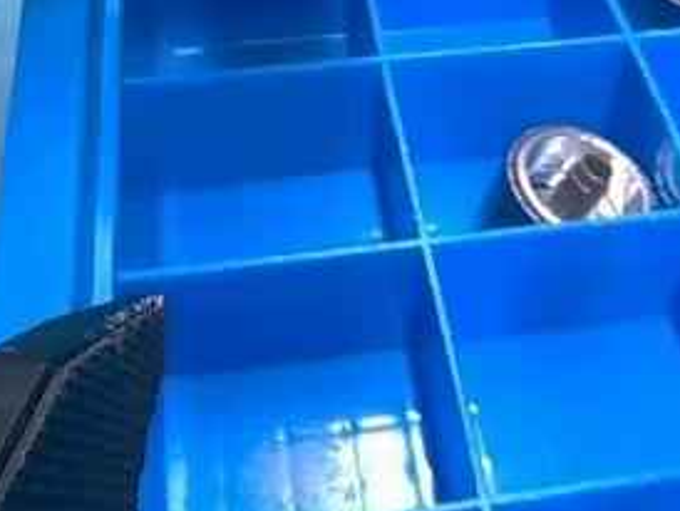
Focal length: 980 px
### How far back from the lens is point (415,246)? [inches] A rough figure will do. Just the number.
7

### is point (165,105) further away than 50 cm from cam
no

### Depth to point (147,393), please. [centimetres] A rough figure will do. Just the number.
10

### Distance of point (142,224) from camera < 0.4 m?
yes

